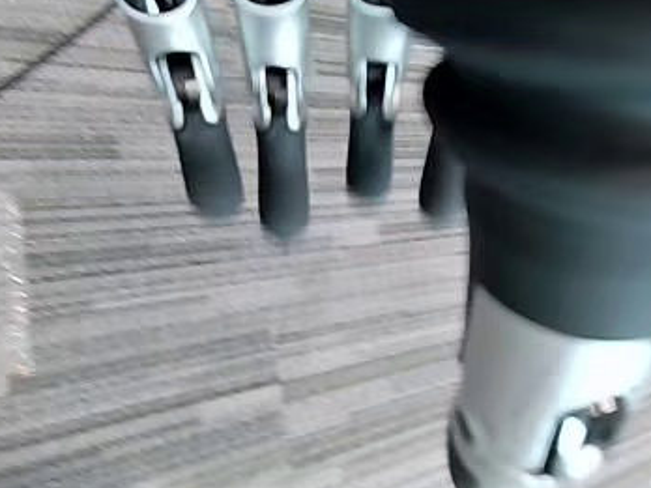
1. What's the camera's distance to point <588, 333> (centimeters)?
About 8.0 cm
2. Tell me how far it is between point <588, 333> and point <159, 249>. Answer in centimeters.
About 54.3 cm
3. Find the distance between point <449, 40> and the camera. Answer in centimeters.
About 6.7 cm
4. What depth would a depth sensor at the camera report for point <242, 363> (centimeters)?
About 61.3 cm
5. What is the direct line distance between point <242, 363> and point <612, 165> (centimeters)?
About 58.2 cm
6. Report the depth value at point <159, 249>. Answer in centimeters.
About 58.1 cm
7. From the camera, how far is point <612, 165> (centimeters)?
About 6.1 cm
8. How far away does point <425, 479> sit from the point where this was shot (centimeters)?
About 71.7 cm
